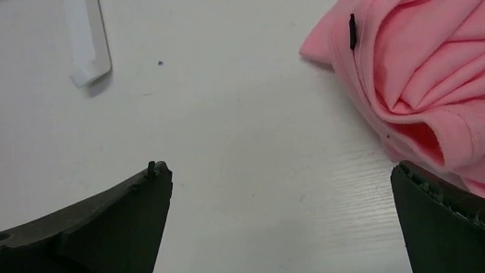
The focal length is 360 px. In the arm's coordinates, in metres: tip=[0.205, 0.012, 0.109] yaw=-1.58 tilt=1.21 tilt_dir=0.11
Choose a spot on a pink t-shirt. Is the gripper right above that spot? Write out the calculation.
Pink t-shirt: at (458, 68)
Where the gripper would land: (334, 200)
Gap right in the picture ≈ 0.083 m
Gap up in the picture ≈ 0.060 m
Picture right, in the arm's axes = (cos(yaw), sin(yaw)) = (cos(-1.58), sin(-1.58)) = (-0.009, -1.000)
Picture up, in the arm's axes = (-sin(yaw), cos(yaw)) = (1.000, -0.009)
Move = gap right * picture right + gap up * picture up = 0.083 * (-0.009, -1.000) + 0.060 * (1.000, -0.009) = (0.059, -0.084) m
Goal = tip + move = (0.205, 0.012) + (0.059, -0.084) = (0.264, -0.072) m
Length of the move = sqrt(0.059^2 + (-0.084)^2) = 0.103 m
Lined up (within 0.02 m)? 0.103 >= 0.02, so no
